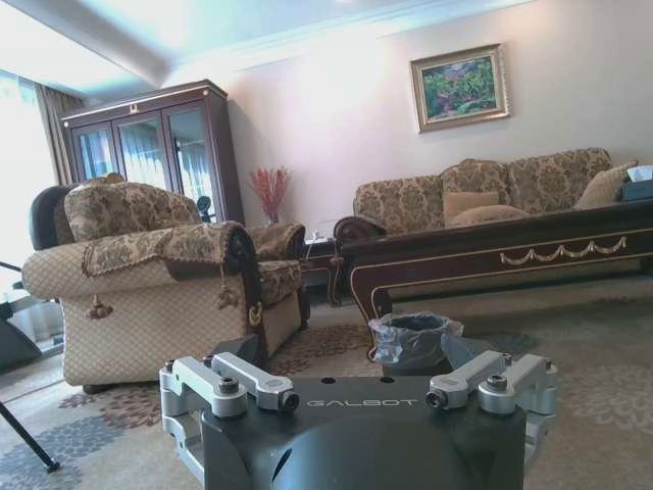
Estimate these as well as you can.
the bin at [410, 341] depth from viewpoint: 3.6 feet
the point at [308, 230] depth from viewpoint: 12.8 feet
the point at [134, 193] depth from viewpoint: 6.6 feet
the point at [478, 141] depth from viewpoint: 11.8 feet
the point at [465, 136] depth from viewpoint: 11.8 feet
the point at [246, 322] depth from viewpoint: 5.4 feet
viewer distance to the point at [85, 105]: 13.8 feet
